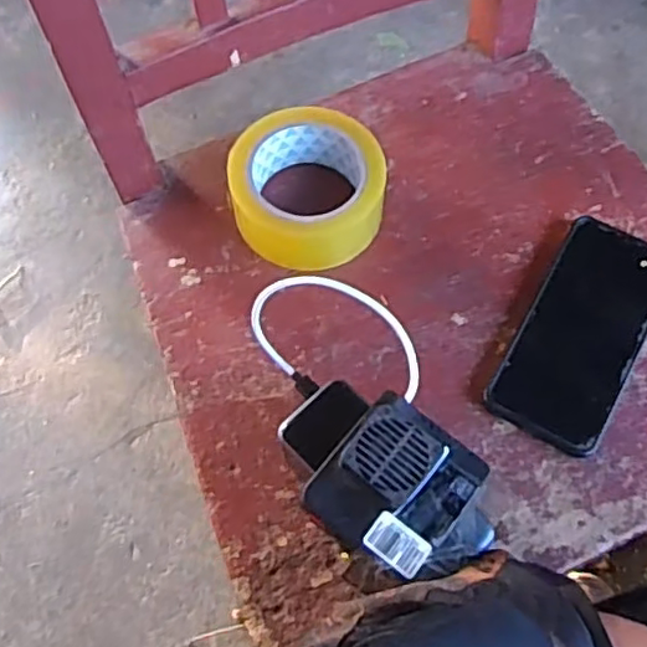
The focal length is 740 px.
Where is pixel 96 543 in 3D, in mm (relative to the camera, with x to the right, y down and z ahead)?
(-278, 269, 906)

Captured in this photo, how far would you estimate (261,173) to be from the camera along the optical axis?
0.543 metres

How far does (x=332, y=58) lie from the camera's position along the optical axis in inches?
48.28

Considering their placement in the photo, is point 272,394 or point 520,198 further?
point 520,198

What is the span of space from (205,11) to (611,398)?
365mm

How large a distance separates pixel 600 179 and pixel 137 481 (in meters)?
0.664

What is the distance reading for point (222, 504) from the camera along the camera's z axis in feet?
1.525

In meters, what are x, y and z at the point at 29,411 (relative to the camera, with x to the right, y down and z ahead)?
(-0.387, 0.116, 0.976)

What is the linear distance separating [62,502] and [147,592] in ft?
0.515

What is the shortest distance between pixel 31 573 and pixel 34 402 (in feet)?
0.712

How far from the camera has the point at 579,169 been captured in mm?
563

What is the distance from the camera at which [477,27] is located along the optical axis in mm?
619

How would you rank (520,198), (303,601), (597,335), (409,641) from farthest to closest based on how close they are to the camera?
(520,198) > (597,335) > (303,601) > (409,641)

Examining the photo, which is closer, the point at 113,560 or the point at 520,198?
the point at 520,198

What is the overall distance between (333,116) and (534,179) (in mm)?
161

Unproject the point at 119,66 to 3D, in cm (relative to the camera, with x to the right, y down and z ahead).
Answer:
(-13.1, -16.6, 48.2)

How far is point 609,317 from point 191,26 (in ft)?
1.121

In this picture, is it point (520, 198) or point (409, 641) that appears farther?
point (520, 198)

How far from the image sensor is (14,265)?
3.496ft

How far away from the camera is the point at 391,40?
3.999ft

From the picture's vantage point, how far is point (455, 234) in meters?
0.537

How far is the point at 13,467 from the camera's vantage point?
3.094ft

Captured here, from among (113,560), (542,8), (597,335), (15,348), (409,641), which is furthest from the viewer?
(542,8)
